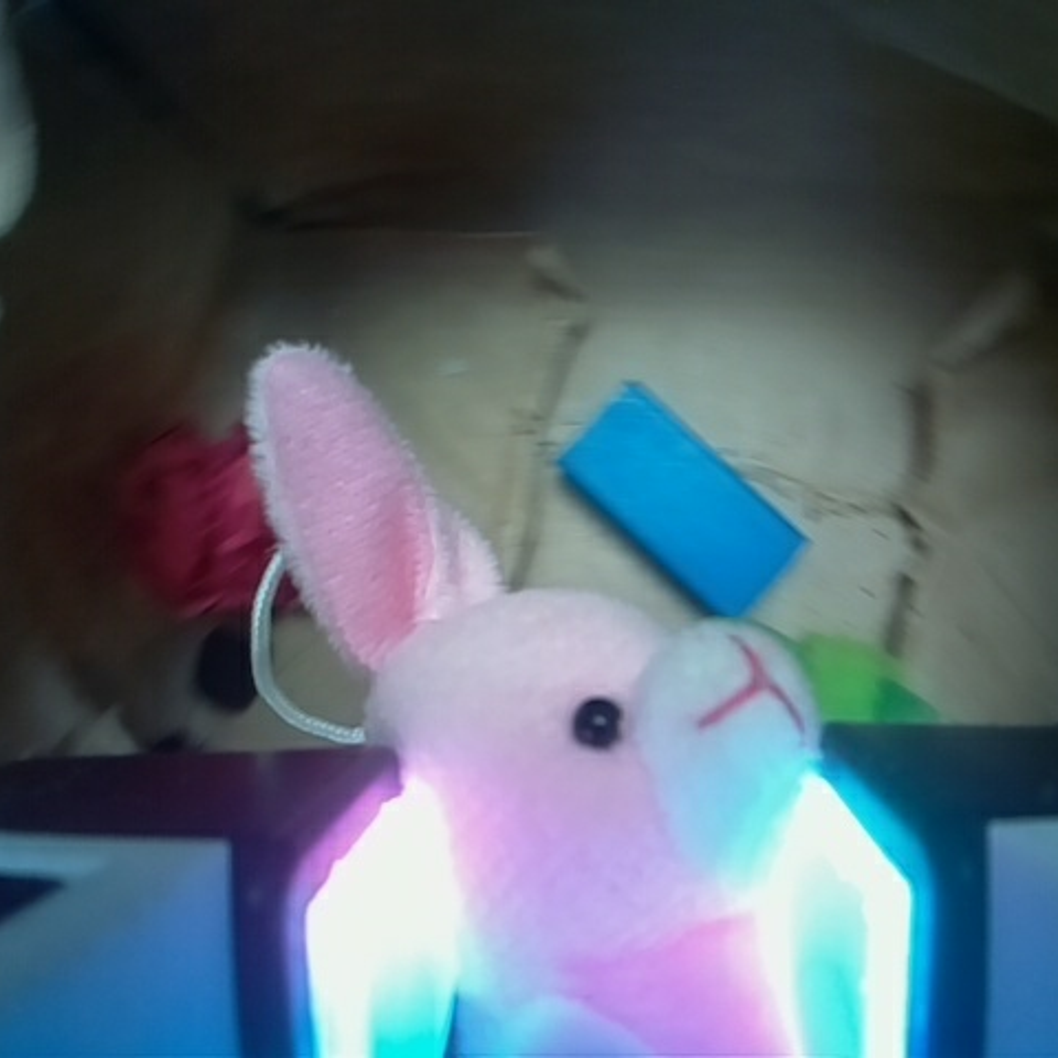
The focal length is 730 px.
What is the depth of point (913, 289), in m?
0.20
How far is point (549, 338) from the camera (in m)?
0.21
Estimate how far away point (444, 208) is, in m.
0.21
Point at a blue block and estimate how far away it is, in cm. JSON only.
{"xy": [638, 463], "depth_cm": 18.7}
